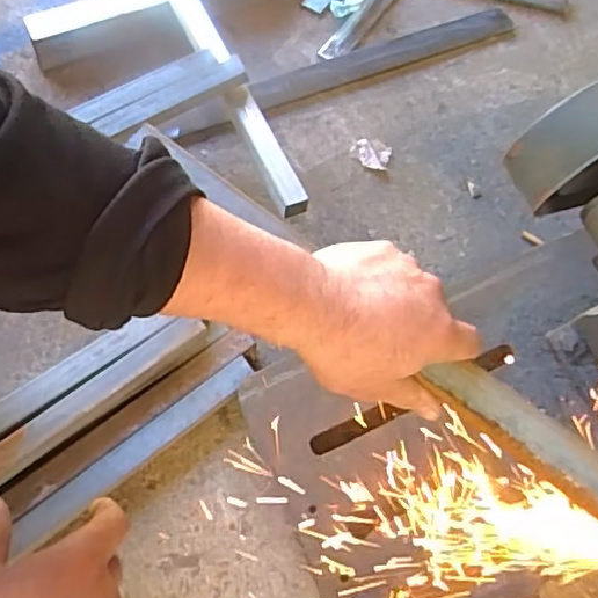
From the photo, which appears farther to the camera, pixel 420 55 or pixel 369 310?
pixel 420 55

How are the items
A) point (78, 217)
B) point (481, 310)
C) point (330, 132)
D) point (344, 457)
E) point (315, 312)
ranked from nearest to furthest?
point (78, 217)
point (315, 312)
point (344, 457)
point (481, 310)
point (330, 132)

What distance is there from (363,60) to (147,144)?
0.709 m

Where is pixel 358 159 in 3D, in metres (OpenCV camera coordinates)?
(0.086, -0.202, 0.936)

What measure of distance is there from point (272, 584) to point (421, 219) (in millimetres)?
479

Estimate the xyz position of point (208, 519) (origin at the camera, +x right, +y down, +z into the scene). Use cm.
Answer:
(-9.8, 22.8, 74.8)

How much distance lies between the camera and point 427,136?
969 millimetres

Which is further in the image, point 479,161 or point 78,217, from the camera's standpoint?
point 479,161

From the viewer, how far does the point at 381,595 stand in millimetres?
685

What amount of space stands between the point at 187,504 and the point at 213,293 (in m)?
0.436

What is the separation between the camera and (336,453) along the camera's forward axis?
0.730 metres

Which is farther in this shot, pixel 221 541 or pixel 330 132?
pixel 330 132

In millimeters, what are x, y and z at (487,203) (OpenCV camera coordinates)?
(265, -138, 940)

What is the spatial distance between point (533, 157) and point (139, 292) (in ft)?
1.044

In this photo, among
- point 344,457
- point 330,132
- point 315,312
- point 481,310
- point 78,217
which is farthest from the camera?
point 330,132

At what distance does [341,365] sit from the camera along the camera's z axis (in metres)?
0.413

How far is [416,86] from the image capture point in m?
0.999

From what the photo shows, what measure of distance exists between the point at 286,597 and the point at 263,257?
0.469 metres

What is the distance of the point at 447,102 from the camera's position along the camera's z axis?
0.993 meters

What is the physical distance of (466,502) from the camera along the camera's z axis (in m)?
0.718

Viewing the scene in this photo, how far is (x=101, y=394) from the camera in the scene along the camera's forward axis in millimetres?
721

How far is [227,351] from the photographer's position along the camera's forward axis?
787 millimetres

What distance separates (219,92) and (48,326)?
35.7cm
